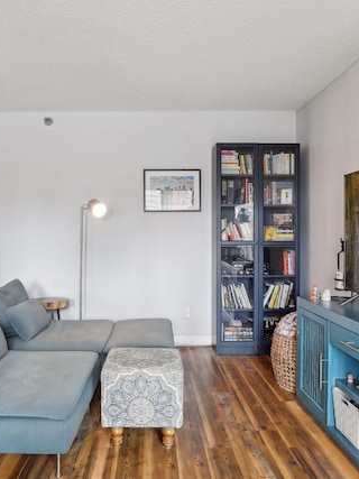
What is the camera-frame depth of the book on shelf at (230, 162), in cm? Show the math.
Edge pixels: (230, 149), (230, 174)
Real span parallel to the image plane ≈ 26.1 cm
Span in pixels = 174 − 149 = 25 px
Focal length ≈ 330 px
Distance from the camera = focal length × real span / span in pixels = 330 × 26.1 / 25 = 344.5 cm
